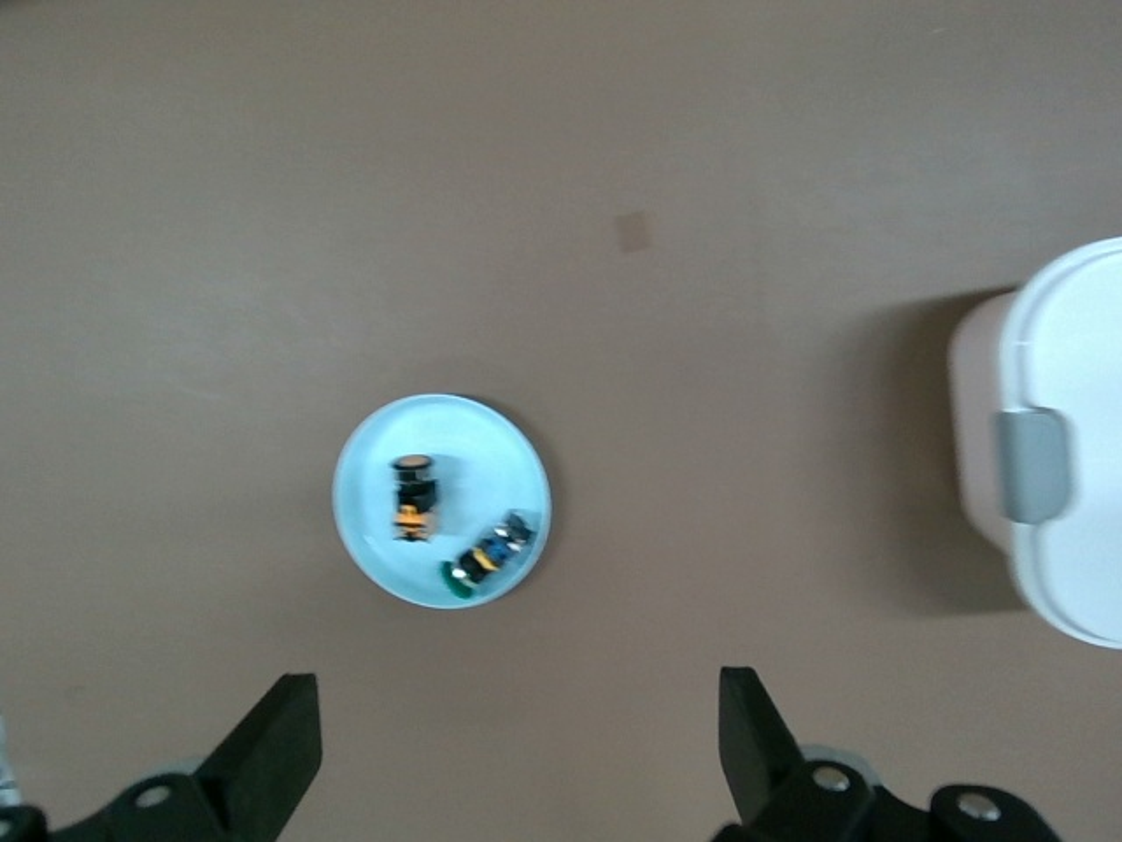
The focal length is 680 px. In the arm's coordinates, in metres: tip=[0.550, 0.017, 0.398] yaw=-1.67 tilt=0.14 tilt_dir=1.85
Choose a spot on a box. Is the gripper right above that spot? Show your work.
Box: at (1050, 476)
Spot straight below the gripper: (616, 434)
Error right in the image ≈ 0.257 m
Error up in the image ≈ -0.002 m
Image right, in the arm's axes = (cos(yaw), sin(yaw)) = (cos(-1.67), sin(-1.67)) = (-0.099, -0.995)
Image up, in the arm's axes = (-sin(yaw), cos(yaw)) = (0.995, -0.099)
Move = error right × image right + error up × image up = 0.257 × (-0.099, -0.995) + (-0.002) × (0.995, -0.099) = (-0.027, -0.256) m
New position = tip + move = (0.550, 0.017) + (-0.027, -0.256) = (0.523, -0.239) m
Distance to move = √((-0.027)² + (-0.256)²) = 0.257 m
Lined up (within 0.02 m)? 0.257 ≥ 0.02, so no
